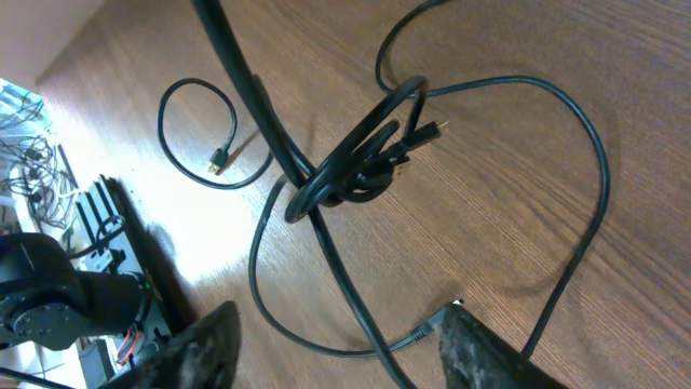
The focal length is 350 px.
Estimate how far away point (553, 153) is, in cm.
29.2
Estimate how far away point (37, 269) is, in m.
0.28
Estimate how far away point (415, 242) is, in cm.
31.4
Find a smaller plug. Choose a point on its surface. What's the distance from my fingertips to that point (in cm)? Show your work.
Where the fingertips would meet: at (341, 322), depth ≈ 9.5 cm
Smaller plug: at (219, 158), depth ≈ 42.2 cm
Forward = object depth − fingertip depth = 42.2 − 9.5 = 32.7 cm
Right of the fingertips ≈ -14.8 cm
Down from the fingertips ≈ -7.7 cm
Total distance = √(forward² + right² + down²) = √(32.7² + (-14.8)² + (-7.7)²) = 36.7 cm
